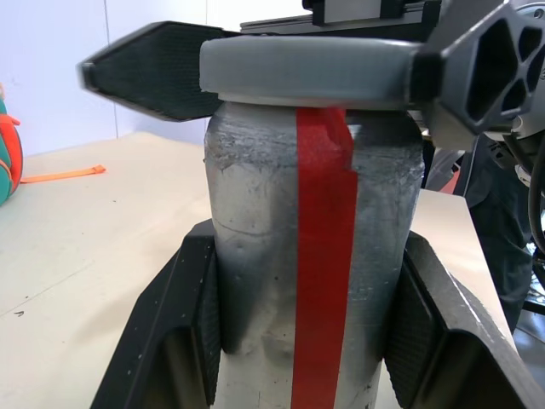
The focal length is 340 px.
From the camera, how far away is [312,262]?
0.062m

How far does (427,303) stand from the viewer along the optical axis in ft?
0.201

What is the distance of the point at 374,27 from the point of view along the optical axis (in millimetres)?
94

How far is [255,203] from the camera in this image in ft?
0.203

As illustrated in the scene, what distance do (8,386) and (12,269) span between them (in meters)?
0.140

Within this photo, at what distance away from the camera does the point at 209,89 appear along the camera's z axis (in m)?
0.063

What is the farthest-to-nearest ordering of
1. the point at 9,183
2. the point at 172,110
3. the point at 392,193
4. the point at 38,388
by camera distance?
the point at 9,183 > the point at 38,388 > the point at 172,110 > the point at 392,193

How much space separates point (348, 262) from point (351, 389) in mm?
33

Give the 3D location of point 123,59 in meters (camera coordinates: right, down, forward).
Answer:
(-0.033, -0.033, 0.074)

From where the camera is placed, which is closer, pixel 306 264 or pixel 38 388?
pixel 306 264

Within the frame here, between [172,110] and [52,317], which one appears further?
[52,317]

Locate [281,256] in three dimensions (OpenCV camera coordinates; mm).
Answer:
(2, 10, 63)

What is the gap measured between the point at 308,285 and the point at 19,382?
24.7 centimetres

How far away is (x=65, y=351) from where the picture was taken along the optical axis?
0.238m

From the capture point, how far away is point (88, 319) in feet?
0.875

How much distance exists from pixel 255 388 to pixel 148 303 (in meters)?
0.033

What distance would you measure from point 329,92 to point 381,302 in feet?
0.138

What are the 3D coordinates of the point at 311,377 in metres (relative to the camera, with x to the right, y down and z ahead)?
(0.008, 0.036, 0.071)

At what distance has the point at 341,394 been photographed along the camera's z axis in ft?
0.242

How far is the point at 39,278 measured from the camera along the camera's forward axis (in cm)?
30.5

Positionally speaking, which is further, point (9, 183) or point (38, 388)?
point (9, 183)

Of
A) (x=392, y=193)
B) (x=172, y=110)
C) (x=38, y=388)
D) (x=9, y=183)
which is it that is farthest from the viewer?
(x=9, y=183)
